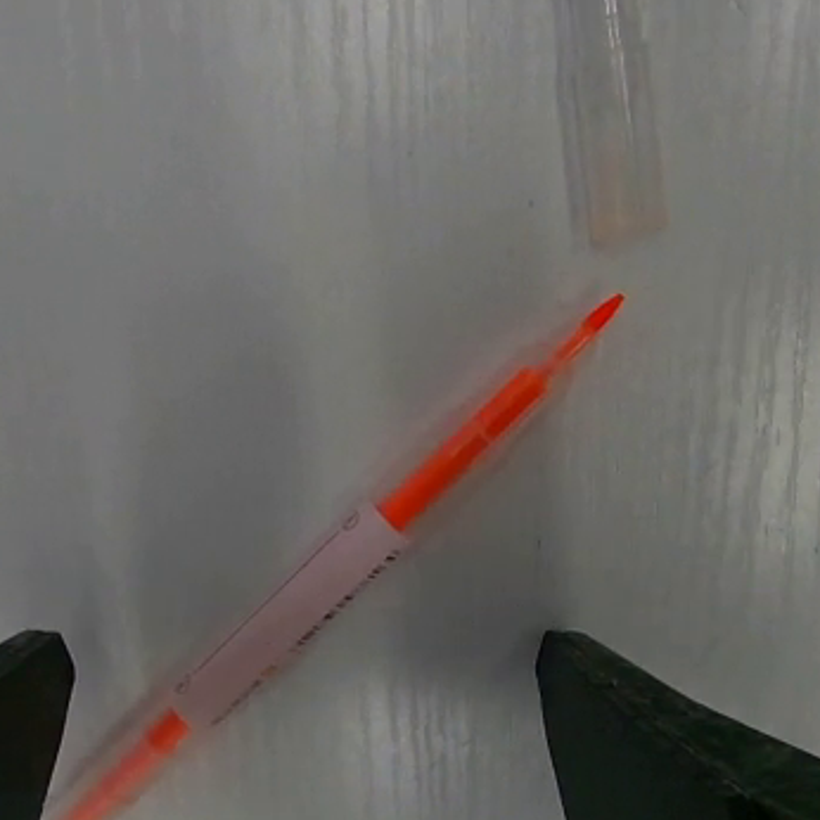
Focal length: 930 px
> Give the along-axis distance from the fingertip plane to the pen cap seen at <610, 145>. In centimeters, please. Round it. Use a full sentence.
The fingertips would draw even with the pen cap seen at <610, 145> after a forward move of 4 cm.
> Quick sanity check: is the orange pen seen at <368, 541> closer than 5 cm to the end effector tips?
yep
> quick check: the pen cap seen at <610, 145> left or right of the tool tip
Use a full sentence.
To bring the tool in line with the pen cap seen at <610, 145>, nudge it right.
